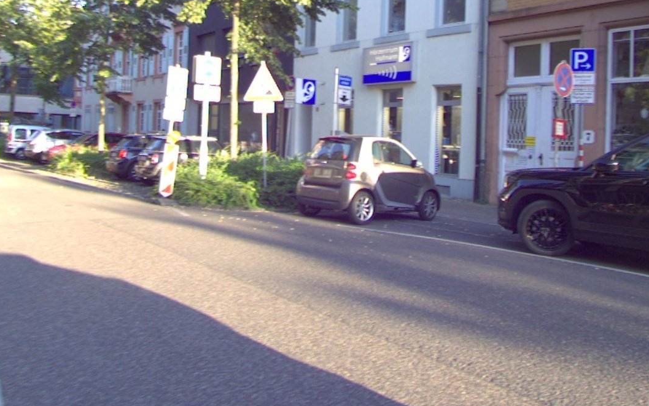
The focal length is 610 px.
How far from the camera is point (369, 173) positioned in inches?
429

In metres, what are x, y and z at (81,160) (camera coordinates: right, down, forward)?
(-8.51, -1.41, 20.84)

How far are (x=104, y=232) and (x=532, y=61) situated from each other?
39.3 ft

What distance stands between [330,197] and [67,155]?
14.7 meters

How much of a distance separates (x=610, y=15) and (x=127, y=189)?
469 inches

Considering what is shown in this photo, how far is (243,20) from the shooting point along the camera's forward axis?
1485cm

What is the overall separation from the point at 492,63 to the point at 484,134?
1.70 meters

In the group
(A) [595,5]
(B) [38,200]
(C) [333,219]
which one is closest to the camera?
(C) [333,219]

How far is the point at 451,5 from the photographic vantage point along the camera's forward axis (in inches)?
802

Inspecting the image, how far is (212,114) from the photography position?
2711 cm

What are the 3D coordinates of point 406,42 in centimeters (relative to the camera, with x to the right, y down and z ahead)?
(232, -439, 1718)

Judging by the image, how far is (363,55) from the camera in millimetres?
18892

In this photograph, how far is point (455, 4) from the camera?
808 inches

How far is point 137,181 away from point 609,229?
13880 millimetres

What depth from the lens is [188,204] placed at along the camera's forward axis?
12.9 metres

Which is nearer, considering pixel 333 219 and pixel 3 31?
pixel 333 219

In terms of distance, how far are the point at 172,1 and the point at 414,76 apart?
10.4 meters

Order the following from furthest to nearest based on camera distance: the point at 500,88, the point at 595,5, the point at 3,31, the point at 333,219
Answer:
the point at 3,31 → the point at 500,88 → the point at 595,5 → the point at 333,219

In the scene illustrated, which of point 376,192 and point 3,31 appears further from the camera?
point 3,31

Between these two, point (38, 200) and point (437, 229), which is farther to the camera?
point (38, 200)

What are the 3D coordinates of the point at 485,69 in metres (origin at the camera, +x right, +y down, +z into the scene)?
(4.02, -3.23, 15.36)

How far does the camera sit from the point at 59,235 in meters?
8.06

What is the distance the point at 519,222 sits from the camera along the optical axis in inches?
350
